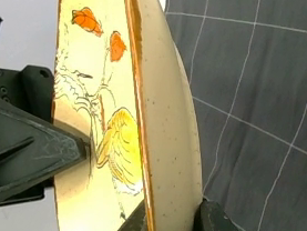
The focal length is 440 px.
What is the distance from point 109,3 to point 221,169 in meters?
0.257

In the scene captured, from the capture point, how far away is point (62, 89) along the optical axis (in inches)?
10.11

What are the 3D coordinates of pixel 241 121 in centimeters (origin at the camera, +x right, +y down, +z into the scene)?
(8.3, 0.6, 40.8)

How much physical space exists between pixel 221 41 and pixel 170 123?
1.151ft

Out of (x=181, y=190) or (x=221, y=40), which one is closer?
(x=181, y=190)

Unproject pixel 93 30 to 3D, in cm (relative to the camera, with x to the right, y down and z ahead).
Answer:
(-3.0, -4.2, 22.4)

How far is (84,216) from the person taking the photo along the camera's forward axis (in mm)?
233

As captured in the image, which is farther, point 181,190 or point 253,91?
point 253,91

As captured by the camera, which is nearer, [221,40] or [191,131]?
[191,131]

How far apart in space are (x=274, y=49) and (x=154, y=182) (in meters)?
0.294

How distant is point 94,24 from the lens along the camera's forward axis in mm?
222

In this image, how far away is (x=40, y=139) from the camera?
0.851ft

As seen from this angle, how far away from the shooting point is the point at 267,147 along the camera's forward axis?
0.368 metres

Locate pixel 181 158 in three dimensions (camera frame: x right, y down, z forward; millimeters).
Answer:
(8, 12, 124)

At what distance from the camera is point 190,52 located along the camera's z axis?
0.515 metres

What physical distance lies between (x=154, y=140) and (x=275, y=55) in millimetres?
286

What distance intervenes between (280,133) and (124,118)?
0.643 feet

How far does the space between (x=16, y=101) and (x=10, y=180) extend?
0.206 feet

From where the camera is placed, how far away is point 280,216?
1.115 feet

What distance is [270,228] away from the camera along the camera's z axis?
0.347 metres

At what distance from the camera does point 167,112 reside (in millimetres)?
122

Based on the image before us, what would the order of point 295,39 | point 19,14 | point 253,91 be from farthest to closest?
1. point 19,14
2. point 253,91
3. point 295,39

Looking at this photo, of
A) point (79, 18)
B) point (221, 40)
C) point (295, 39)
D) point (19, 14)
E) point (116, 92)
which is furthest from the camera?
point (19, 14)
